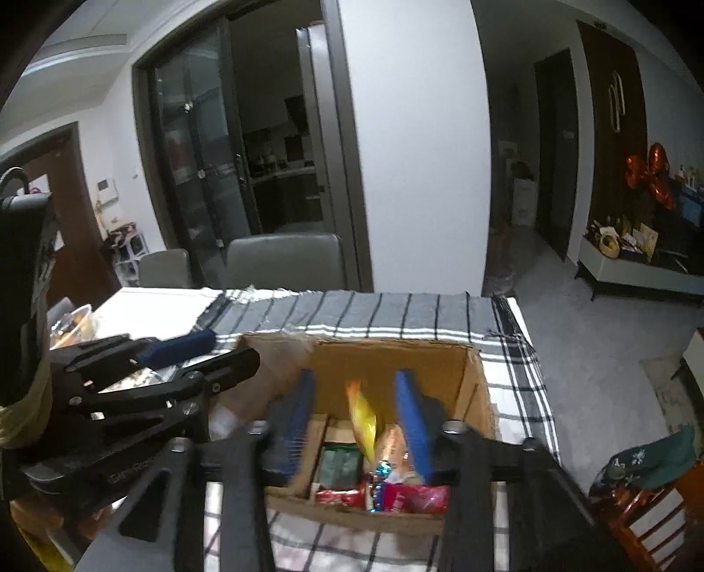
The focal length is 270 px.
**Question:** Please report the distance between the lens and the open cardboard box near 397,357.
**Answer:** approximately 24 cm

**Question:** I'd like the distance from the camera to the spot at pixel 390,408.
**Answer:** approximately 29 cm

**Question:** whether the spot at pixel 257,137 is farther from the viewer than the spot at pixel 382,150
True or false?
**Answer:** true

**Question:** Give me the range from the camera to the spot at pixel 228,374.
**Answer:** approximately 12 cm

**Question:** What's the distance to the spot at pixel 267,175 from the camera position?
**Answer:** approximately 316 cm

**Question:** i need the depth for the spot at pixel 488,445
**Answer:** approximately 7 cm

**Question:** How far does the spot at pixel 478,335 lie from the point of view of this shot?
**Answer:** approximately 44 cm

